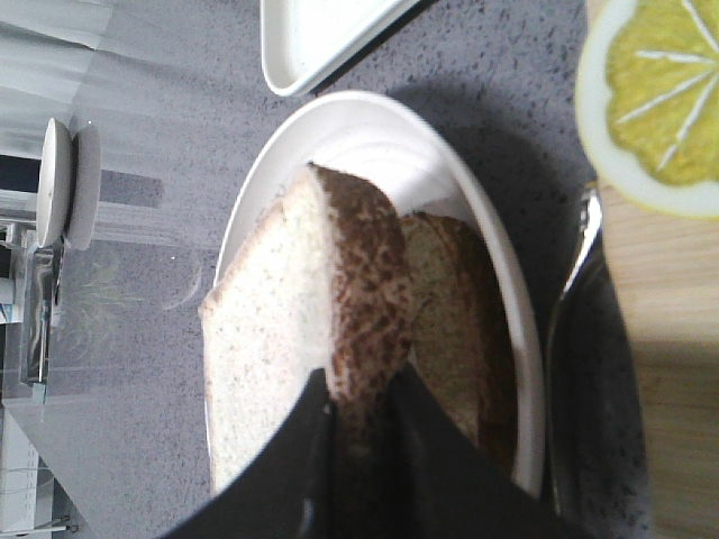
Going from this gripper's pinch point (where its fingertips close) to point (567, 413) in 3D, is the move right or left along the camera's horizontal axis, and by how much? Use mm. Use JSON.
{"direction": "right", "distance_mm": 48}

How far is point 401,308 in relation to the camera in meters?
0.10

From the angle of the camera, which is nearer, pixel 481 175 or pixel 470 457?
pixel 470 457

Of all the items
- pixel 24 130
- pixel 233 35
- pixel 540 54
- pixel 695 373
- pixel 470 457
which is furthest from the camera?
pixel 24 130

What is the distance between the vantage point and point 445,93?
0.18 meters

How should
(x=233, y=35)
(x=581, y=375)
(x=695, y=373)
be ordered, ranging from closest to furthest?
(x=695, y=373) → (x=581, y=375) → (x=233, y=35)

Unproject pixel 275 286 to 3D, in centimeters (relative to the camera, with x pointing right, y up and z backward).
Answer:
(-2.2, -0.8, -15.0)

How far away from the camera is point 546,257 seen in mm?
145

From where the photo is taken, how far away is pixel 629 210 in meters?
0.12

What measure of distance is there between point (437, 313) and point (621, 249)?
0.05 metres

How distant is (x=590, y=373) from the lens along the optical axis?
129 mm

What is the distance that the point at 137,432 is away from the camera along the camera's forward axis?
1.500 ft

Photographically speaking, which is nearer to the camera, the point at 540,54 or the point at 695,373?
the point at 695,373

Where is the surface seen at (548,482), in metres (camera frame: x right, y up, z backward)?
(0.045, -0.053, -0.131)

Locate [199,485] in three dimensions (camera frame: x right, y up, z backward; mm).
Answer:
(-91, -133, -323)

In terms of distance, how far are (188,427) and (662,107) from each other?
1.059 feet

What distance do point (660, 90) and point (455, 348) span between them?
0.237ft

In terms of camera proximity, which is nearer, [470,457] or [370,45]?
[470,457]

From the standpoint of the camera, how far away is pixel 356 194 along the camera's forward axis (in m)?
0.11

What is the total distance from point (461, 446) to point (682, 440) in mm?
50

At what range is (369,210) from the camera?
0.352 ft

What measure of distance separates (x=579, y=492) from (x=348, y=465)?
0.08 m

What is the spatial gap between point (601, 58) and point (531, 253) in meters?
0.05

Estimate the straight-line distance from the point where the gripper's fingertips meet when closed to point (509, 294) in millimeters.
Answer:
39

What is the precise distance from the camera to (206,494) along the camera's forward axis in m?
0.31

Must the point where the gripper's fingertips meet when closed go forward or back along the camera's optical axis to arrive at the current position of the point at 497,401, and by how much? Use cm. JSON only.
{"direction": "forward", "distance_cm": 1.8}

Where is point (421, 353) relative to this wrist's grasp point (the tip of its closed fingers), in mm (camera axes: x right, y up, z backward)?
(14, 7, -27)
